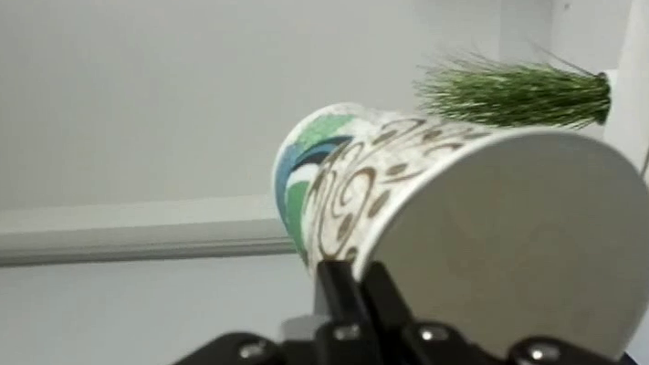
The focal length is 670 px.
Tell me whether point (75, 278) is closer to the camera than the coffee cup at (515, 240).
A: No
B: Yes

A

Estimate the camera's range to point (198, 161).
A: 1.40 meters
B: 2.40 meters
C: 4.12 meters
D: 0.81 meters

A

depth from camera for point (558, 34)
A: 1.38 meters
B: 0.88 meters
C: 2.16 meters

A

